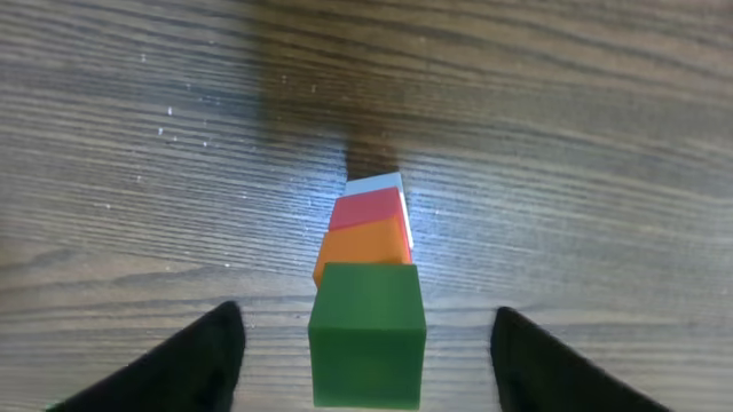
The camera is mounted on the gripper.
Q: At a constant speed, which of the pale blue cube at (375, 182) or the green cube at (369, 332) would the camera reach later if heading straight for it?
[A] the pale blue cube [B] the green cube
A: A
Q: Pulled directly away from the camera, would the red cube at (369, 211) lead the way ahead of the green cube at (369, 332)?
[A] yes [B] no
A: A
